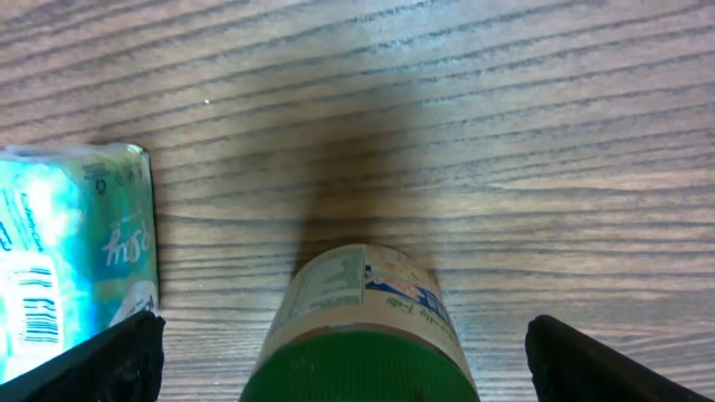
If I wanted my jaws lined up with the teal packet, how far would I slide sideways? 8.0 cm left
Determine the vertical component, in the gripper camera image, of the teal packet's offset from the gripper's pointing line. 1.5 cm up
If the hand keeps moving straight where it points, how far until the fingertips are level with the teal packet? 1.6 cm
